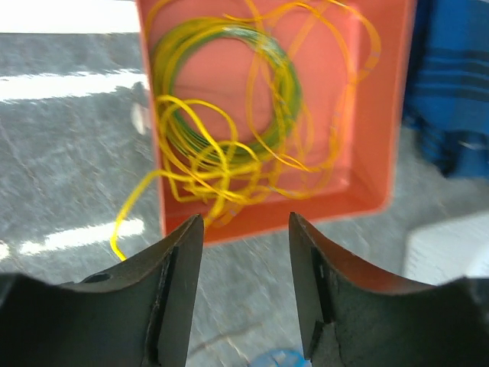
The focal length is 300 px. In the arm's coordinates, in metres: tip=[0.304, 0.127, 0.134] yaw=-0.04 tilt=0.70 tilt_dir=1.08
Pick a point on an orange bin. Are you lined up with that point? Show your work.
Orange bin: at (212, 76)
Going straight down, the gripper lands at: (210, 185)
Error right in the picture ≈ 0.015 m
Error up in the picture ≈ 0.080 m
Picture right, in the arm's axes = (cos(yaw), sin(yaw)) = (cos(-0.04), sin(-0.04)) = (0.999, -0.040)
Picture up, in the arm's axes = (-sin(yaw), cos(yaw)) = (0.040, 0.999)
Move = error right * picture right + error up * picture up = 0.015 * (0.999, -0.040) + 0.080 * (0.040, 0.999) = (0.018, 0.079) m
Target = tip + move = (0.304, 0.127) + (0.018, 0.079) = (0.322, 0.206) m
Distance to move = sqrt(0.018^2 + 0.079^2) = 0.081 m
Lined up (within 0.02 m)? 0.081 >= 0.02, so no
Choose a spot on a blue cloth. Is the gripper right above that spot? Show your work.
Blue cloth: at (447, 86)
Going straight down, the gripper lands at: (210, 185)
Error right in the picture ≈ 0.195 m
Error up in the picture ≈ 0.071 m
Picture right, in the arm's axes = (cos(yaw), sin(yaw)) = (cos(-0.04), sin(-0.04)) = (0.999, -0.040)
Picture up, in the arm's axes = (-sin(yaw), cos(yaw)) = (0.040, 0.999)
Move = error right * picture right + error up * picture up = 0.195 * (0.999, -0.040) + 0.071 * (0.040, 0.999) = (0.198, 0.063) m
Target = tip + move = (0.304, 0.127) + (0.198, 0.063) = (0.502, 0.190) m
Distance to move = sqrt(0.198^2 + 0.063^2) = 0.208 m
Lined up (within 0.02 m)? 0.208 >= 0.02, so no
